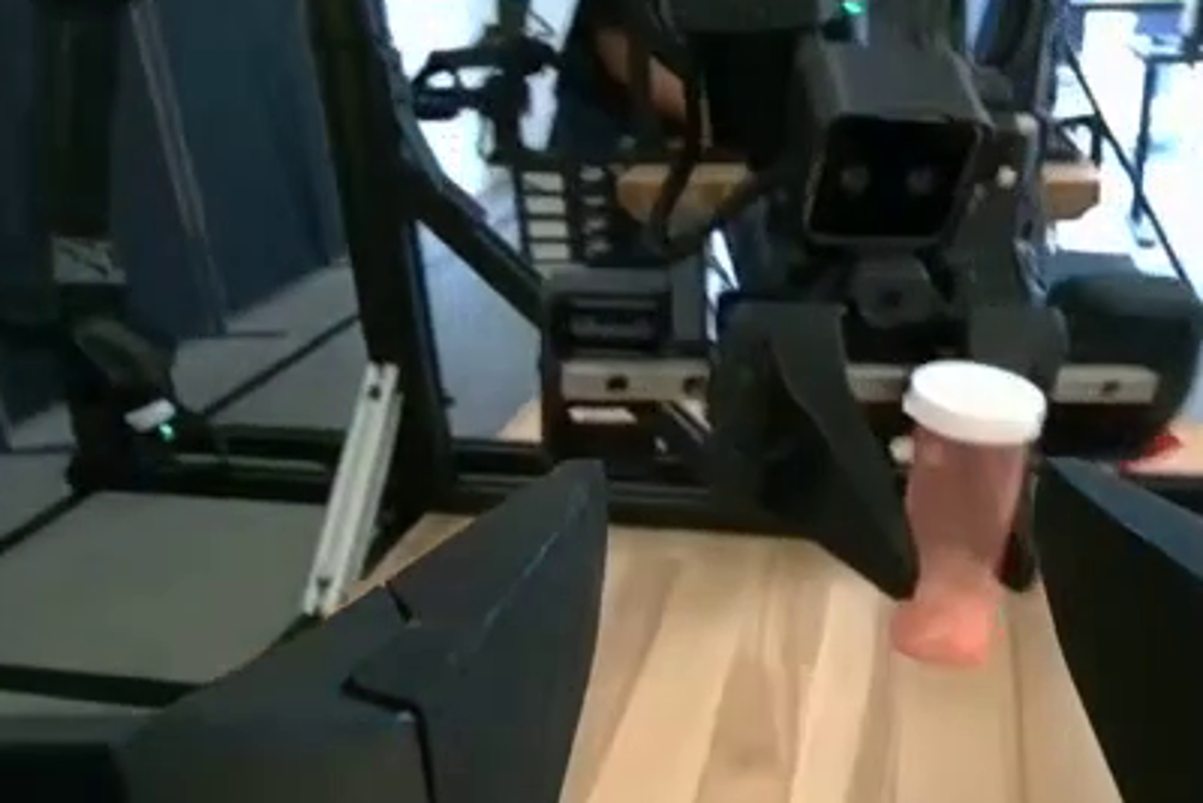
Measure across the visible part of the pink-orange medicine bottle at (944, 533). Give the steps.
Physical span ≈ 6.3 cm
Opposite edges: (915, 655), (985, 366)
Span in the image = sqrt((985 - 915)^2 + (655 - 366)^2) = 297 px
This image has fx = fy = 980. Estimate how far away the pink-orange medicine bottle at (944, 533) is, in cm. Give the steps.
Depth = focal length * physical span / span in the image = 980 * 6.3 / 297 = 20.8 cm
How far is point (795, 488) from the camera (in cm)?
24.1
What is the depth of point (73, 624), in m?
1.960
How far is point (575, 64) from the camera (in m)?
1.771
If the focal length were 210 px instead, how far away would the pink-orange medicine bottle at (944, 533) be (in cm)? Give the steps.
Depth = focal length * physical span / span in the image = 210 * 6.3 / 297 = 4.5 cm
